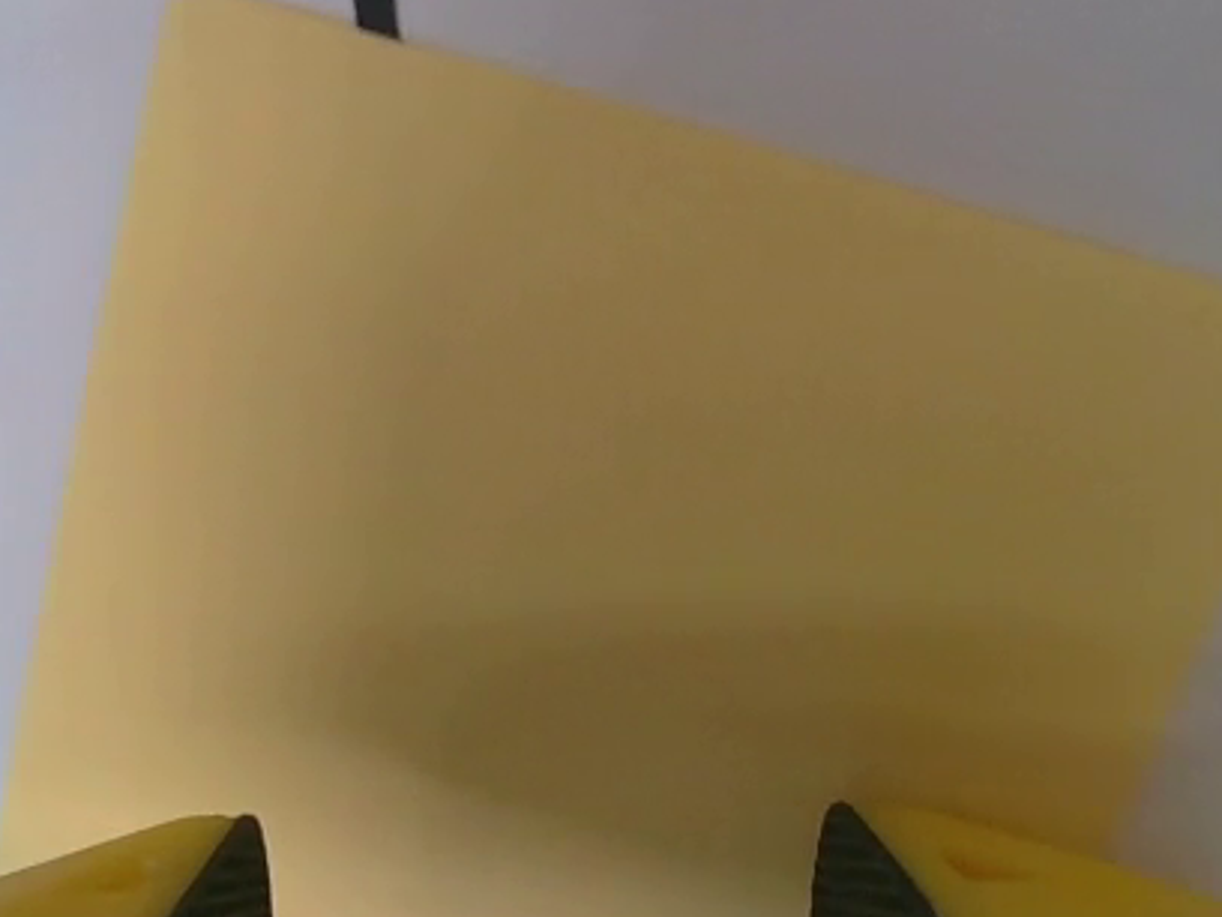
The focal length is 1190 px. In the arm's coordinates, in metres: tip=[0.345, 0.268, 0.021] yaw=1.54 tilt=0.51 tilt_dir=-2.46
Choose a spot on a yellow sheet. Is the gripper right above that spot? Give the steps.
Yellow sheet: pixel (588, 483)
Spot straight below the gripper: (581, 822)
Gap right in the image ≈ 0.002 m
Gap up in the image ≈ 0.030 m
Image right, in the arm's axes = (cos(yaw), sin(yaw)) = (cos(1.54), sin(1.54)) = (0.031, 1.000)
Image up, in the arm's axes = (-sin(yaw), cos(yaw)) = (-1.000, 0.031)
Move = gap right · image right + gap up · image up = 0.002 · (0.031, 1.000) + 0.030 · (-1.000, 0.031) = (-0.030, 0.003) m
Target = tip + move = (0.345, 0.268) + (-0.030, 0.003) = (0.315, 0.271) m
Length of the move = √((-0.030)² + 0.003²) = 0.030 m
Lined up (within 0.02 m)? 0.030 ≥ 0.02, so no
